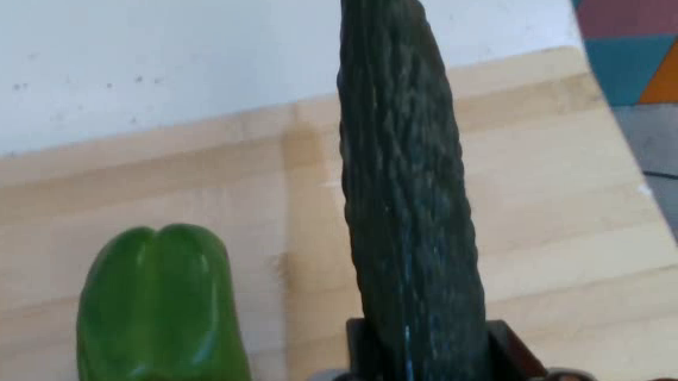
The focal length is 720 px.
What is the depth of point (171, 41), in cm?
45.2
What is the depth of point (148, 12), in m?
0.464
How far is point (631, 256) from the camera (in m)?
0.351
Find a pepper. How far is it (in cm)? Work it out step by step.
Location: (159, 331)
Opposite edges: (76, 349), (237, 319)
Size in pixels = sqrt((237 - 76)^2 + (349 - 319)^2) = 164 px
Physical size ≈ 6.3 cm
Distance from the camera = focal length * physical size / size in pixels = 720 * 6.3 / 164 = 27.7 cm
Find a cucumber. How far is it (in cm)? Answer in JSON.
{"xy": [412, 236], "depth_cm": 15.9}
